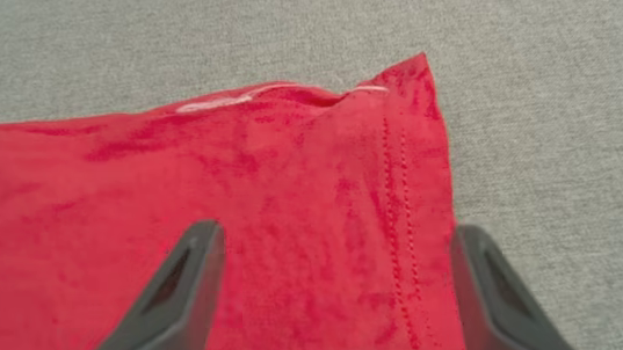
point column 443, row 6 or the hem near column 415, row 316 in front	The hem near column 415, row 316.
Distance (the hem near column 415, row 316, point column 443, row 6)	0.137 m.
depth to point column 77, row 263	0.160 m.
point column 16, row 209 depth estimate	0.175 m.
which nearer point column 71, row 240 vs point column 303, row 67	Point column 71, row 240.
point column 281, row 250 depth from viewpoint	0.152 m.
